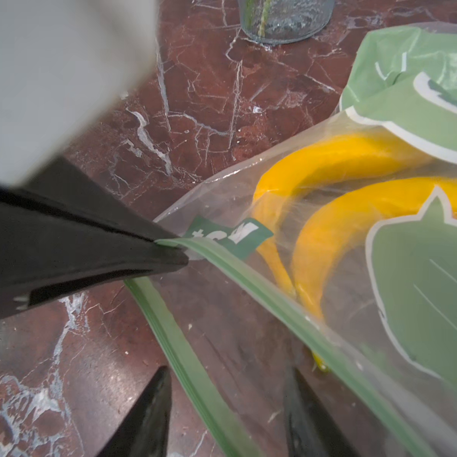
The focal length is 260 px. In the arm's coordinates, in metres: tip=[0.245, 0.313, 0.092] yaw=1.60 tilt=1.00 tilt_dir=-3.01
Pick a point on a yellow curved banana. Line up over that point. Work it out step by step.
Yellow curved banana: pixel (369, 154)
Going straight down, the gripper lands at: (247, 383)
Gap right in the image ≈ 0.094 m
Gap up in the image ≈ 0.128 m
Image right, in the arm's axes = (cos(yaw), sin(yaw)) = (cos(1.60), sin(1.60)) = (-0.029, 1.000)
Image up, in the arm's axes = (-sin(yaw), cos(yaw)) = (-1.000, -0.029)
Move = gap right * image right + gap up * image up = 0.094 * (-0.029, 1.000) + 0.128 * (-1.000, -0.029) = (-0.131, 0.090) m
Goal = tip + move = (0.245, 0.313) + (-0.131, 0.090) = (0.114, 0.403) m
Length of the move = sqrt((-0.131)^2 + 0.090^2) = 0.159 m
Lined up before the move (within 0.02 m)? 0.159 >= 0.02, so no
